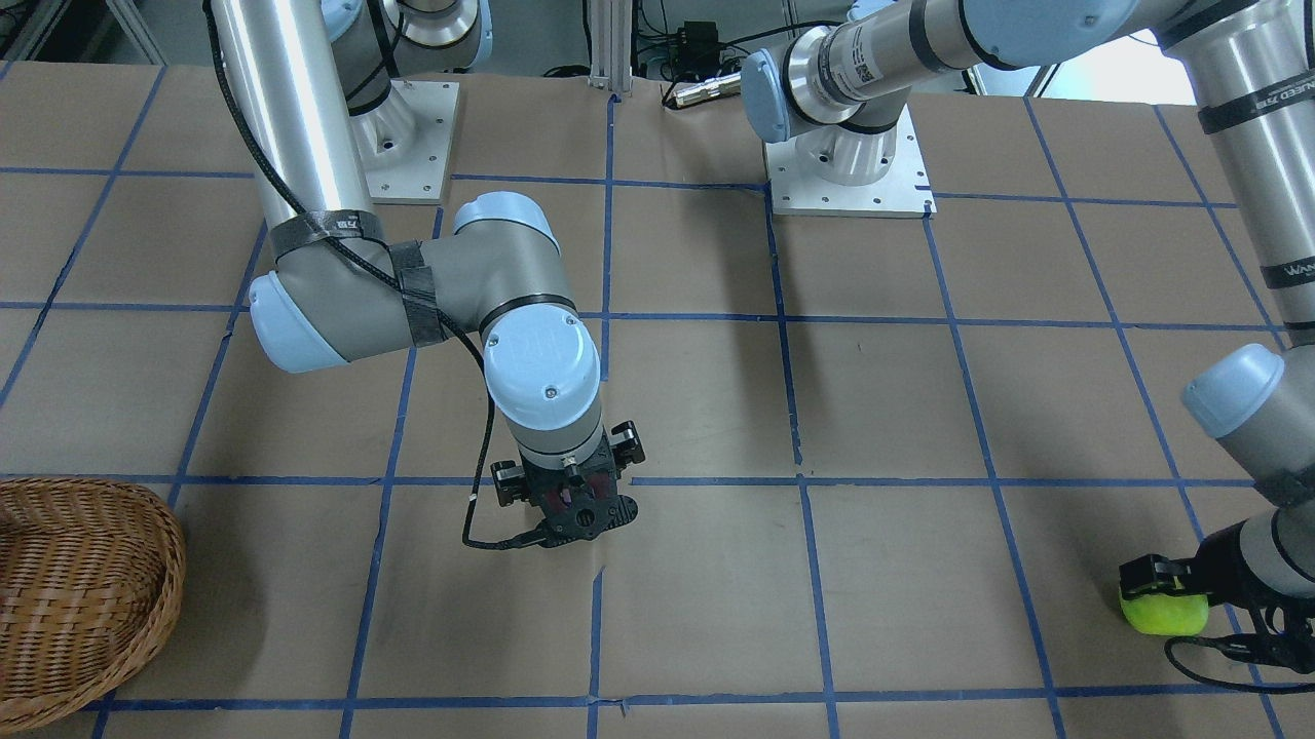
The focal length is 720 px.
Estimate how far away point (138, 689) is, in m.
0.718
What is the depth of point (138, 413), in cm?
86.7
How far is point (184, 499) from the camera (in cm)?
81.9
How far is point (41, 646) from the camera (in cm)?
71.7
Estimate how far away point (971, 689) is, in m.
0.755
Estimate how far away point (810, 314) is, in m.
0.988
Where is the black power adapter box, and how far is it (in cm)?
(693, 49), 223.9 cm
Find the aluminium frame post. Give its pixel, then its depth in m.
(610, 57), 1.145 m
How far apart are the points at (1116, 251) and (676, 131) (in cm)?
69.5
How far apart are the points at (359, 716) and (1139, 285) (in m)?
1.151
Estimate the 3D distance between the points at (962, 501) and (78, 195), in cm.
128.4
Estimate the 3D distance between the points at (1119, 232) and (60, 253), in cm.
153.2
